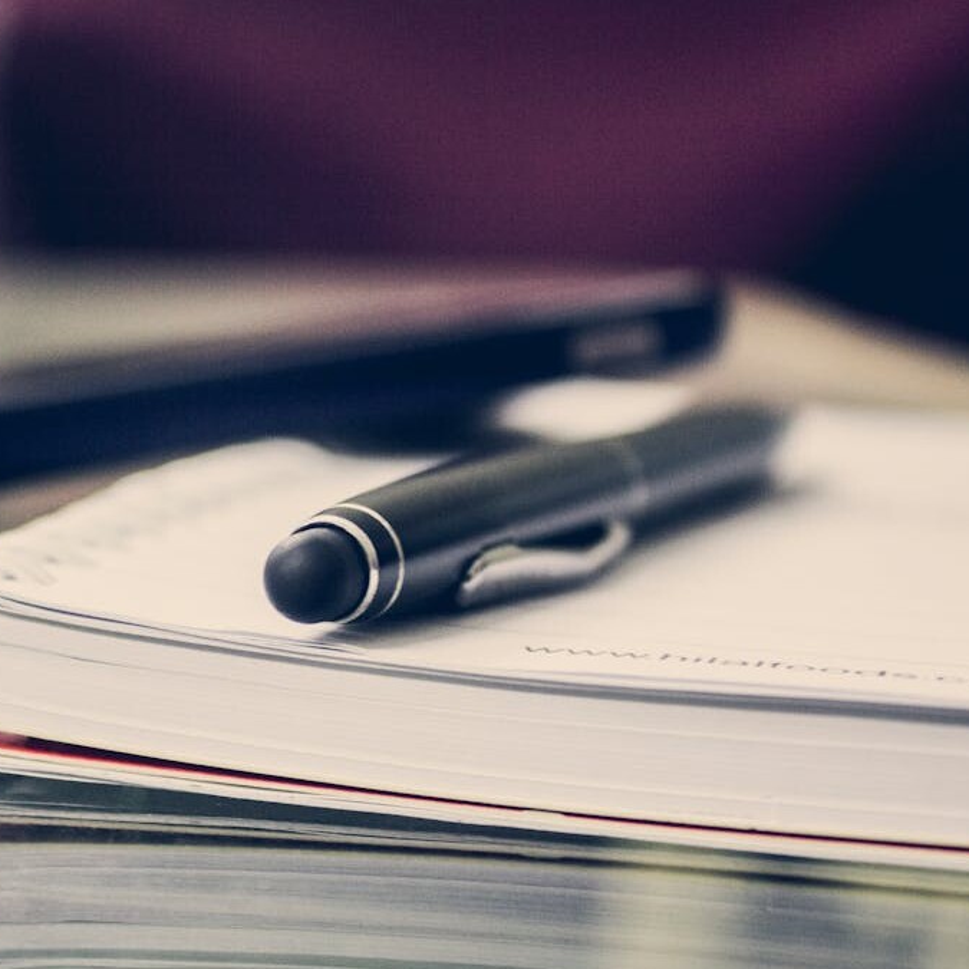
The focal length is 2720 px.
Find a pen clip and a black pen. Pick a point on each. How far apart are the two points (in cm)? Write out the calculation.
Pen clip: at (539, 566), depth ≈ 25.9 cm
Black pen: at (508, 520), depth ≈ 25.8 cm
Gap in the image plane ≈ 0.5 cm
Depth gap = 25.9 − 25.8 = 0.1 cm
Total distance = √(gap in the image plane² + depth gap²) = √(0.5² + 0.1²) = 0.5 cm
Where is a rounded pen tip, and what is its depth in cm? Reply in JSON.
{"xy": [315, 574], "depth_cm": 23.8}
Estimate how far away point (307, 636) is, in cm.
24.3
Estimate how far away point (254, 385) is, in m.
0.369
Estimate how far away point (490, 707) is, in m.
0.239
